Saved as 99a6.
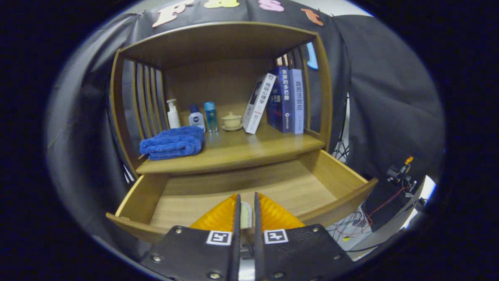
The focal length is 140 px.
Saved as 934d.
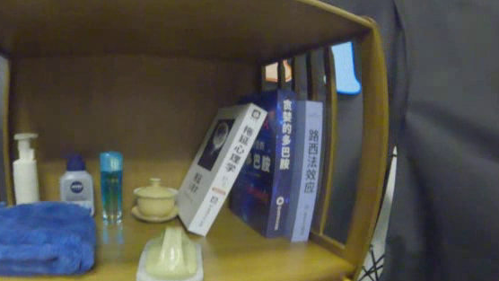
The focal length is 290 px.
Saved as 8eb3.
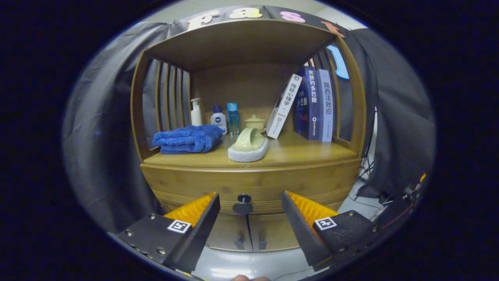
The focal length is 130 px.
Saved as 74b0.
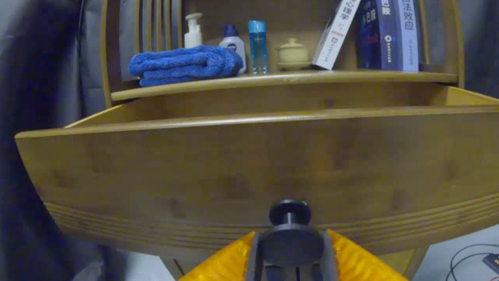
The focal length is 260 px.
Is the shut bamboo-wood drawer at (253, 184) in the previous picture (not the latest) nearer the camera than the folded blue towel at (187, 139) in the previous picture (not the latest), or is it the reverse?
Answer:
the shut bamboo-wood drawer
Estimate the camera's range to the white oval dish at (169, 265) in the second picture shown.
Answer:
265 millimetres
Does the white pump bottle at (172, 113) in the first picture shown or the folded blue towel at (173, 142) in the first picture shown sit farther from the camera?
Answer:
the white pump bottle
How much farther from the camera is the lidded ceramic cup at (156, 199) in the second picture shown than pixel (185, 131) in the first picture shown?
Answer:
83 millimetres
